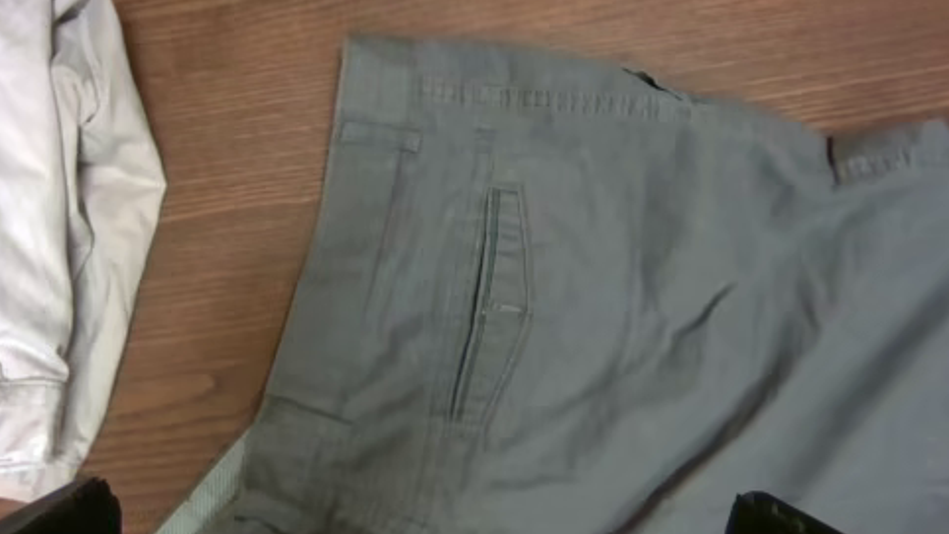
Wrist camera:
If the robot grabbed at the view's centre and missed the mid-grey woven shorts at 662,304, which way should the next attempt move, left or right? Right
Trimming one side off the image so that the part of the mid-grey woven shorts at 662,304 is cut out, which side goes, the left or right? Right
